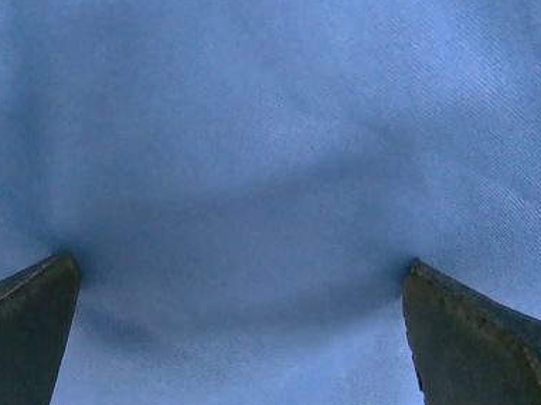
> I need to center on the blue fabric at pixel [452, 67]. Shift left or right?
Right
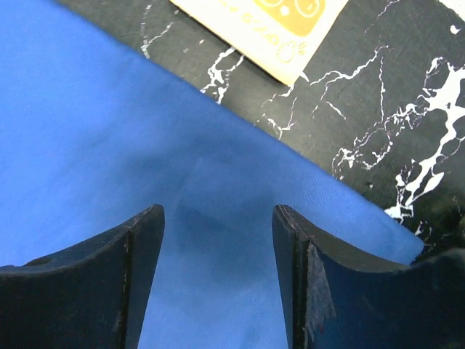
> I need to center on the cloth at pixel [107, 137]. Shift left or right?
Left
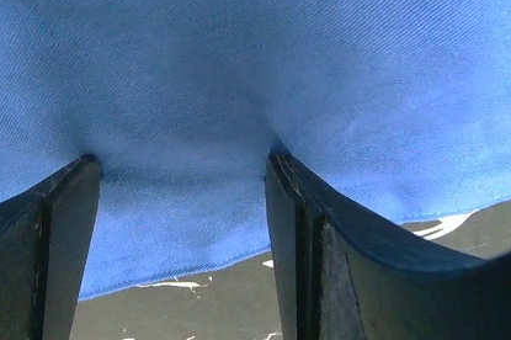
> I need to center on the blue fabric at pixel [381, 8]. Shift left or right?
Right
